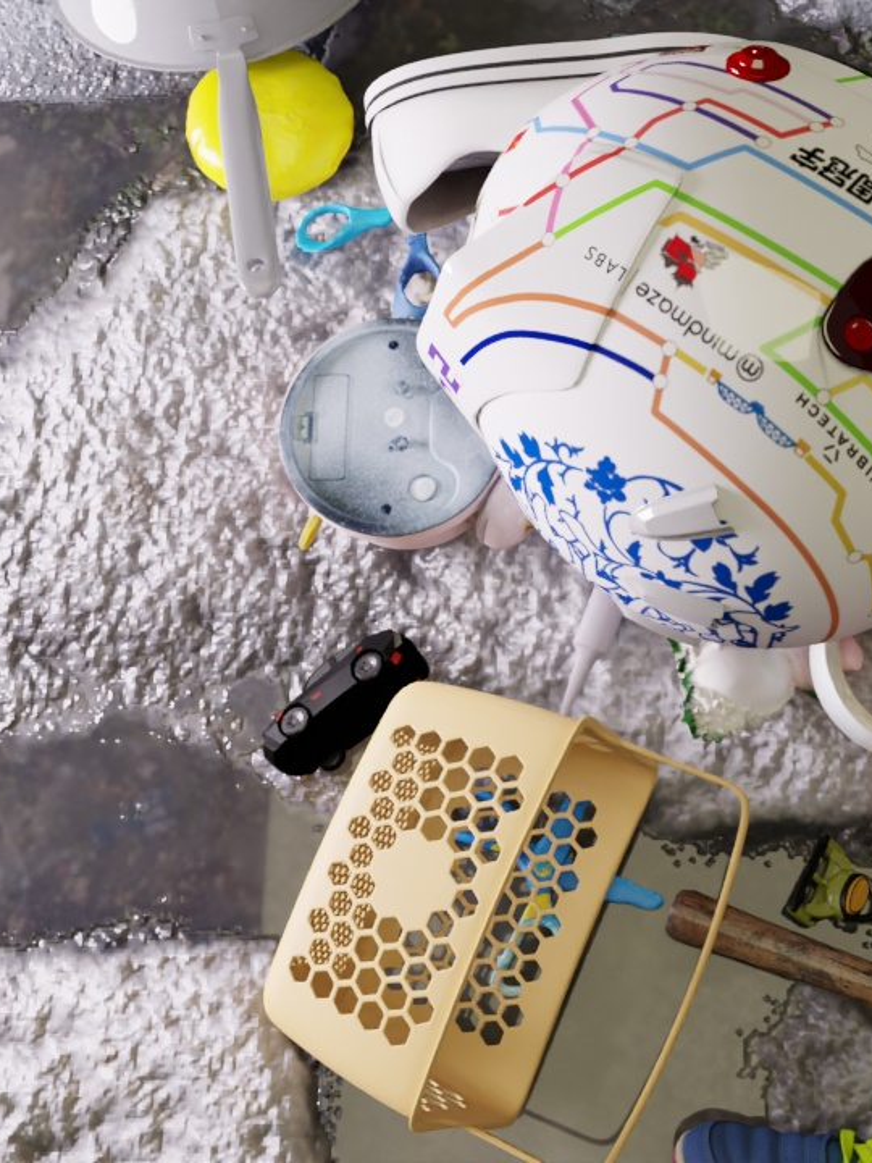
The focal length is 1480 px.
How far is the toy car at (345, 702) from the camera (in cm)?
74.4
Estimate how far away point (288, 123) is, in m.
0.810
